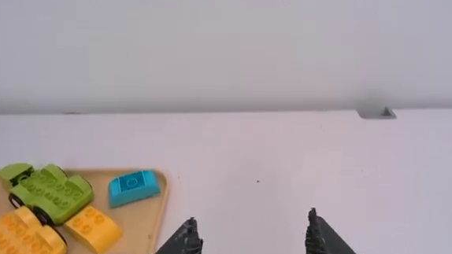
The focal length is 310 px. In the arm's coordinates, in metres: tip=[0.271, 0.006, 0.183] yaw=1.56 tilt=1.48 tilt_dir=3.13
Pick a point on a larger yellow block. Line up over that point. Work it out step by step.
Larger yellow block: pixel (23, 248)
Going straight down, the gripper lands: below the picture
Gap right in the picture ~ -0.230 m
Gap up in the picture ~ 0.137 m
Picture right, in the arm's axes = (cos(yaw), sin(yaw)) = (cos(1.56), sin(1.56)) = (0.011, 1.000)
Picture up, in the arm's axes = (-sin(yaw), cos(yaw)) = (-1.000, 0.011)
Move = gap right * picture right + gap up * picture up = -0.230 * (0.011, 1.000) + 0.137 * (-1.000, 0.011) = (-0.140, -0.228) m
Target = tip + move = (0.271, 0.006) + (-0.140, -0.228) = (0.131, -0.222) m
Distance to move = sqrt((-0.140)**2 + (-0.228)**2) = 0.268 m
Already lined up (within 0.02 m)? 0.268 >= 0.02, so no
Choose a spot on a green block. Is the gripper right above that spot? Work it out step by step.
Green block: pixel (53, 193)
Going straight down, the gripper lands: below the picture
Gap right in the picture ~ -0.241 m
Gap up in the picture ~ 0.212 m
Picture right, in the arm's axes = (cos(yaw), sin(yaw)) = (cos(1.56), sin(1.56)) = (0.011, 1.000)
Picture up, in the arm's axes = (-sin(yaw), cos(yaw)) = (-1.000, 0.011)
Move = gap right * picture right + gap up * picture up = -0.241 * (0.011, 1.000) + 0.212 * (-1.000, 0.011) = (-0.215, -0.239) m
Target = tip + move = (0.271, 0.006) + (-0.215, -0.239) = (0.056, -0.233) m
Distance to move = sqrt((-0.215)**2 + (-0.239)**2) = 0.321 m
Lined up (within 0.02 m)? 0.321 >= 0.02, so no
